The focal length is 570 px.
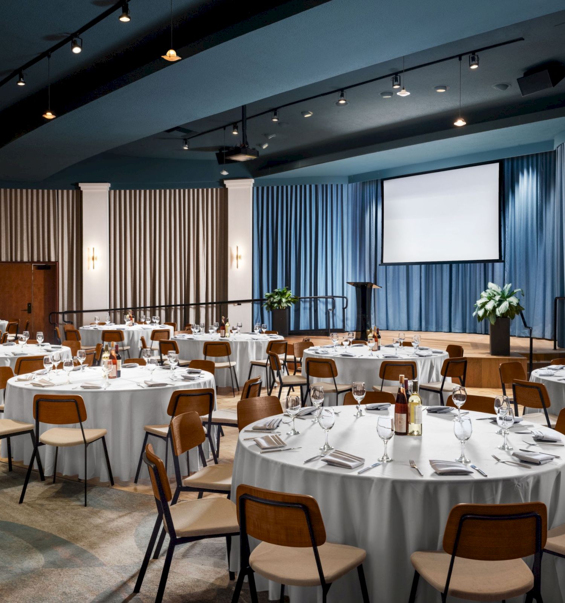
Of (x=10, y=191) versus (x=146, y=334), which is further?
(x=10, y=191)

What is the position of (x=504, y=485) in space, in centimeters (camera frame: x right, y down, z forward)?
(95, 79, 244)

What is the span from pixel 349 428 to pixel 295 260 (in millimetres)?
10879

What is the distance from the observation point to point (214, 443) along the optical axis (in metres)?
5.00

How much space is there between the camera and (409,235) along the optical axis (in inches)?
492

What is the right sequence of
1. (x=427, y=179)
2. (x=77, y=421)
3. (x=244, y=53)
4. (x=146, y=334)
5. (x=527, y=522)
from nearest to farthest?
1. (x=527, y=522)
2. (x=77, y=421)
3. (x=244, y=53)
4. (x=146, y=334)
5. (x=427, y=179)

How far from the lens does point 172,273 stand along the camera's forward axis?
1391cm

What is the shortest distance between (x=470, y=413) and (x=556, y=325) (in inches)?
245

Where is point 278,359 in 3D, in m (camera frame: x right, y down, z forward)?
(-0.05, 0.68, 6.66)

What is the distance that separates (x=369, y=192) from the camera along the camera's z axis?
13.8 m

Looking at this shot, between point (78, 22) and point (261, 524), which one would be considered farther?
point (78, 22)

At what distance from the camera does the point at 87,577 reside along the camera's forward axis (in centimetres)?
309

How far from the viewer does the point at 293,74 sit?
6.84 metres

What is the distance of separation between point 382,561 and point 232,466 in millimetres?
1252

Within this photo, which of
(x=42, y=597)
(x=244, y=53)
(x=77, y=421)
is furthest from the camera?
(x=244, y=53)

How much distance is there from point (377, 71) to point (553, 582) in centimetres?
748

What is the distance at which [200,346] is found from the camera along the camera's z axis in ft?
27.0

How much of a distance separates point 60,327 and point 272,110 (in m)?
7.37

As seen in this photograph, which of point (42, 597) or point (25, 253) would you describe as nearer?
point (42, 597)

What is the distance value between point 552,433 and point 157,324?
8.42m

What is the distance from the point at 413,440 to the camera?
9.98 feet

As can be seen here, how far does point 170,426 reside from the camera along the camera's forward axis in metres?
3.26

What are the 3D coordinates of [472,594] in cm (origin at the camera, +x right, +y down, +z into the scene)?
(70, 108, 211)
